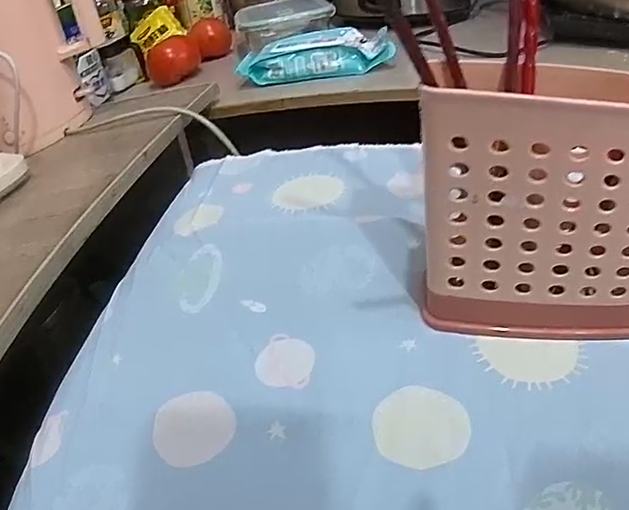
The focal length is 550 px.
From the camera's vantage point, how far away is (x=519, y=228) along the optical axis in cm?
26.6

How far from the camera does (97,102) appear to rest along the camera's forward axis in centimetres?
77.2

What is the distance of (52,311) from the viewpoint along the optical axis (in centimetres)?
48.6

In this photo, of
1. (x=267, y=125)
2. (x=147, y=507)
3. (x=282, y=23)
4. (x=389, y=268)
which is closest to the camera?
(x=147, y=507)

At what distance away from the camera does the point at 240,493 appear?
24.5 centimetres

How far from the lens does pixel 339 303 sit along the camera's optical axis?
342 mm

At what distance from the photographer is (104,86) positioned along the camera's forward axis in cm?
78.3

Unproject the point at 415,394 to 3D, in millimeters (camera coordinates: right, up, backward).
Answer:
(52, -72, -275)

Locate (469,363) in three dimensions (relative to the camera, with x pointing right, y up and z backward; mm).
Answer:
(85, -59, -288)

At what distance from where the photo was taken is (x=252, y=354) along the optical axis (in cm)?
31.8

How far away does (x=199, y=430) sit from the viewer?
27.9cm

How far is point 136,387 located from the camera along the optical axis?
31.4 centimetres

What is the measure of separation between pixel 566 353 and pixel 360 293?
0.133m

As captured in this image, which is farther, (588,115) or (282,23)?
(282,23)

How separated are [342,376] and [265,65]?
1.670 feet

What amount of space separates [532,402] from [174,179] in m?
0.502

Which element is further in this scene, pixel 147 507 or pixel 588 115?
pixel 147 507

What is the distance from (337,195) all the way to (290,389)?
20.3 centimetres

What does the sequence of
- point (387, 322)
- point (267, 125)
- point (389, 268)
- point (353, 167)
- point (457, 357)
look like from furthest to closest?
point (267, 125), point (353, 167), point (389, 268), point (387, 322), point (457, 357)

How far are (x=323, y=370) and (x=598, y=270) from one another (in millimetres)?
163

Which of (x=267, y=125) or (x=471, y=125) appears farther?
(x=267, y=125)

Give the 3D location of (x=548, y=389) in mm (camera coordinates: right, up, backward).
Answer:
(123, -69, -263)

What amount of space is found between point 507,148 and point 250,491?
8.11 inches
